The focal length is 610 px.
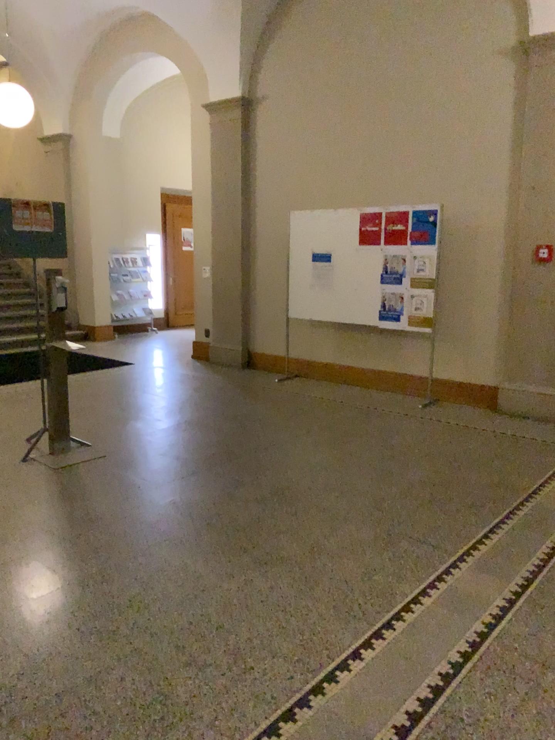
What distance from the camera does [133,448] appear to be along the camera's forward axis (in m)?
4.50

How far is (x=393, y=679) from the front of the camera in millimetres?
2119

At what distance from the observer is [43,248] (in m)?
4.43

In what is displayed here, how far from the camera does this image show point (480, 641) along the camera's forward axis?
7.68ft

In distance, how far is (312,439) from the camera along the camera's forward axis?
478 cm

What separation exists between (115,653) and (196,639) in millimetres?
298

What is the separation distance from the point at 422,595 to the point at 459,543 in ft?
1.79

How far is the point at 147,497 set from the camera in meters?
3.66

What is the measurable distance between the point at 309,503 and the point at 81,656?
1672mm

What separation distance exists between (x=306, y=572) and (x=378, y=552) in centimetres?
42

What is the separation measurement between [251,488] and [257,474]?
0.25 m

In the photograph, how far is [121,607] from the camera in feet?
8.29

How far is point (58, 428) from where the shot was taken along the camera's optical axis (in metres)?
4.24

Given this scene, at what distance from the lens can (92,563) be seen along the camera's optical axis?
9.43 feet

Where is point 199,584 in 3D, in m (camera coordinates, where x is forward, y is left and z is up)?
(2.71, 0.34, -0.98)

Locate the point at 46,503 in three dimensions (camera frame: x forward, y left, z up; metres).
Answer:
(3.55, 1.33, -0.82)

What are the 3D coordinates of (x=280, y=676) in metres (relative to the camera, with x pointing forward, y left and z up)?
(2.13, -0.01, -1.09)
